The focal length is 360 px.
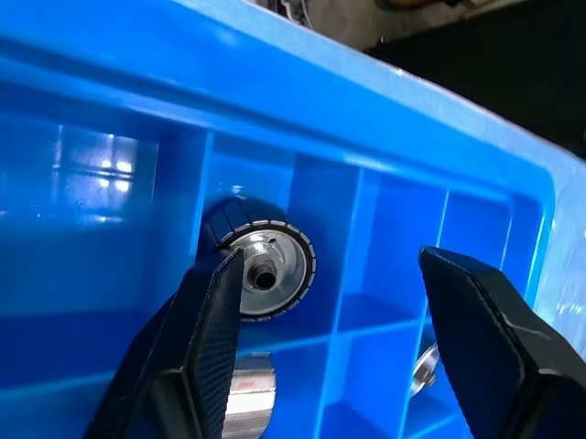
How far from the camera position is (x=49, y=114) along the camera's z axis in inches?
3.58

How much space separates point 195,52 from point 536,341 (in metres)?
0.087

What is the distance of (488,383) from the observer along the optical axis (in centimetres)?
6.9

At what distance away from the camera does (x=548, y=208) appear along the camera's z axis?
0.155 meters

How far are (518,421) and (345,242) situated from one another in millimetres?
67

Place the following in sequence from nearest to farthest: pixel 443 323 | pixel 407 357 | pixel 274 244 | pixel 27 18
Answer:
pixel 27 18 → pixel 443 323 → pixel 274 244 → pixel 407 357

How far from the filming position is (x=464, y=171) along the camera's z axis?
0.434ft

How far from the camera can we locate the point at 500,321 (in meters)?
0.068

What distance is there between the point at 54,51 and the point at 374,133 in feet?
0.262

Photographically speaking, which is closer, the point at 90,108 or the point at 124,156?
the point at 90,108

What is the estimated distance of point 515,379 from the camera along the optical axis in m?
0.062

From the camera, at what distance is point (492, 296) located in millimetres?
72

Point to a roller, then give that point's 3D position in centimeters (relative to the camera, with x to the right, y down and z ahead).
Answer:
[266,273], at (-0.6, 1.7, 11.2)

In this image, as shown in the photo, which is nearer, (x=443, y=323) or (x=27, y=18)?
(x=27, y=18)

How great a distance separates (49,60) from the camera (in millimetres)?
65

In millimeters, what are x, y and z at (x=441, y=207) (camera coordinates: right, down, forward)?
(63, -5, 146)

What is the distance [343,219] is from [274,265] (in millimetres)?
28

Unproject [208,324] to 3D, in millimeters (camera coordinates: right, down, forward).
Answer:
(-15, 20, 67)
